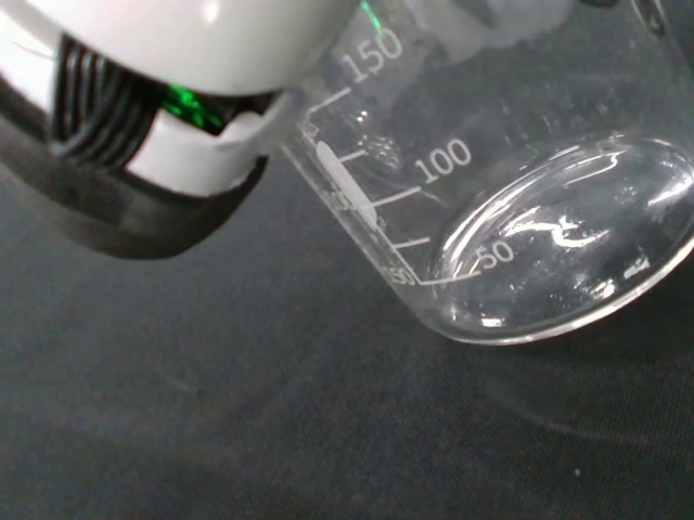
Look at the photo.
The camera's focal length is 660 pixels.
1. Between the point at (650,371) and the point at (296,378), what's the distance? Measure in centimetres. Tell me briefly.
Somewhere around 7.9 centimetres.
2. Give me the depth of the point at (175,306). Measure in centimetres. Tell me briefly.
Somewhere near 21.4 centimetres.
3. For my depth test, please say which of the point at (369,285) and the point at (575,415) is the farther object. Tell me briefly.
I think the point at (369,285).
